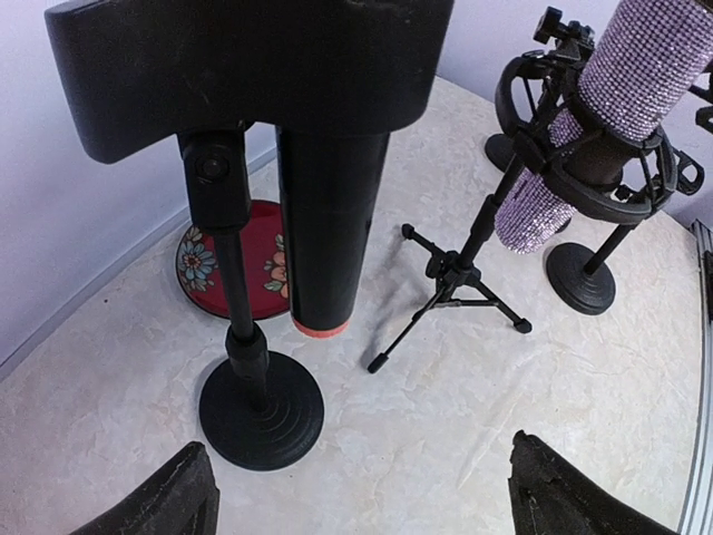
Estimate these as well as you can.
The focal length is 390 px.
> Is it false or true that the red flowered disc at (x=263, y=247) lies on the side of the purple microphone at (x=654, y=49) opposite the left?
false
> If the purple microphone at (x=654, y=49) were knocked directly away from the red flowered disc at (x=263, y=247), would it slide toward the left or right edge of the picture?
right
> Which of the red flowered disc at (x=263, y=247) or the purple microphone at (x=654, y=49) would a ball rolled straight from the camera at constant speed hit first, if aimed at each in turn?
the purple microphone
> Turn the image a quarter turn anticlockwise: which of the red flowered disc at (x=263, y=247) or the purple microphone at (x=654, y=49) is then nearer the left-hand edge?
the purple microphone
